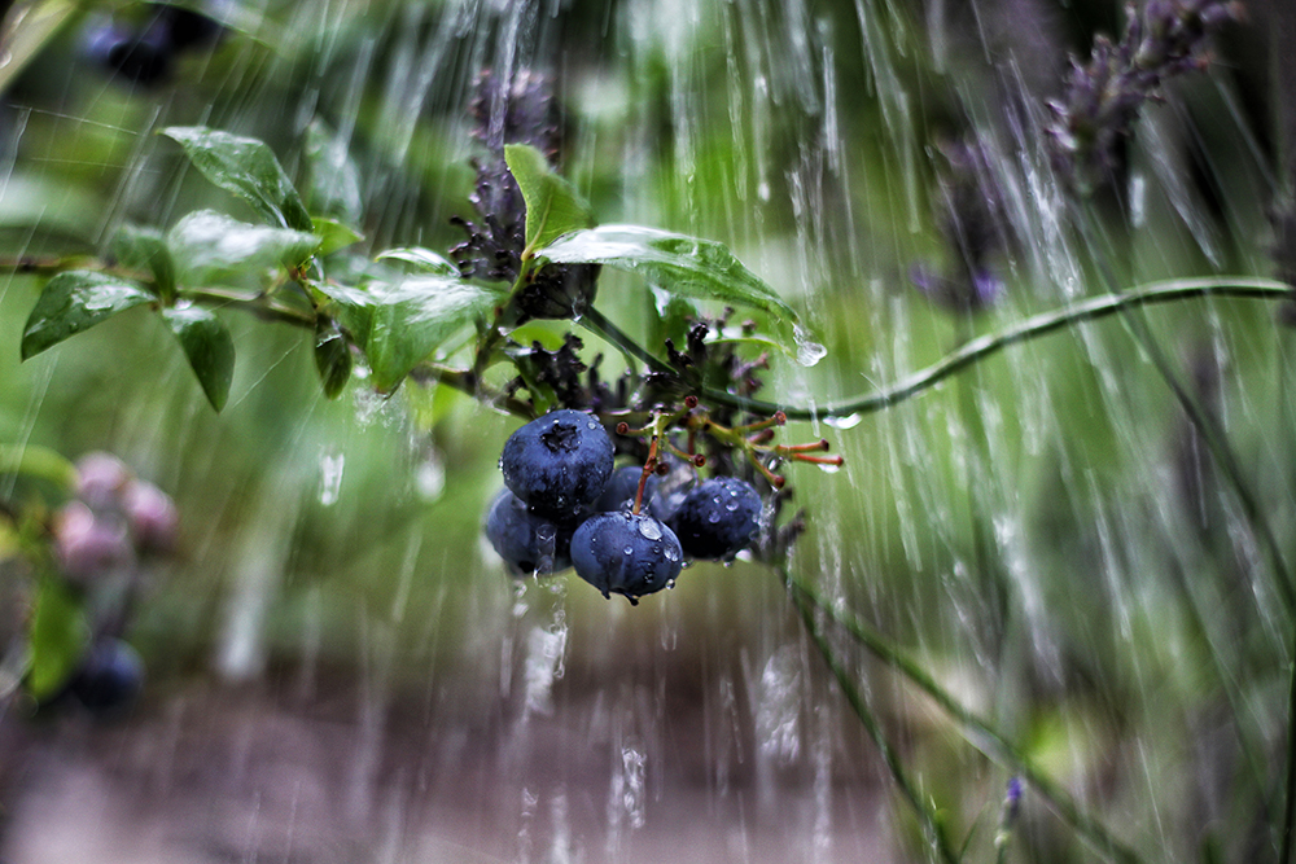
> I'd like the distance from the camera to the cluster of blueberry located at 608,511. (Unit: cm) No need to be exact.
15 cm
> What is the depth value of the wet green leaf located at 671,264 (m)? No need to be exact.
0.12 m
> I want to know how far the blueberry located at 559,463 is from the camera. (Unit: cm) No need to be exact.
13 cm
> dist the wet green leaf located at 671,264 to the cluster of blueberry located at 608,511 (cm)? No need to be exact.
4 cm
